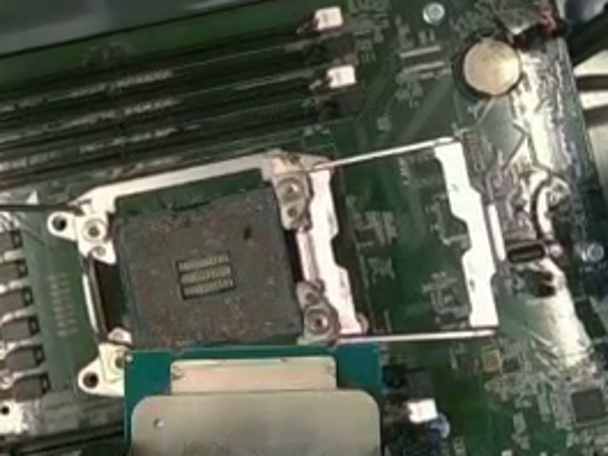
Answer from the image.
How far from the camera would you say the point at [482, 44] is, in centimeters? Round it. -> Approximately 33 cm.
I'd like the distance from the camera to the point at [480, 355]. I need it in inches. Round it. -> Approximately 13 in.
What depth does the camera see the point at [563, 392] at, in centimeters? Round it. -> Approximately 34 cm.
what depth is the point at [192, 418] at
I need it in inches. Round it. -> Approximately 6 in.
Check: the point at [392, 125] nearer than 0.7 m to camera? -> Yes.
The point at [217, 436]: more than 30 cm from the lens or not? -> No.
